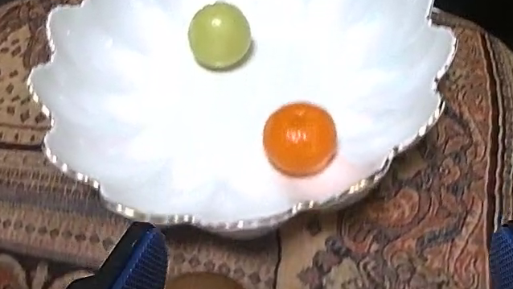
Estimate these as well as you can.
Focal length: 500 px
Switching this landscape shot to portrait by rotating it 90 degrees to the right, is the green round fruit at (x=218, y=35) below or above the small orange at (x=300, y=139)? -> above
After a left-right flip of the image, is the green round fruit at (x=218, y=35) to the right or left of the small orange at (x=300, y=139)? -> right
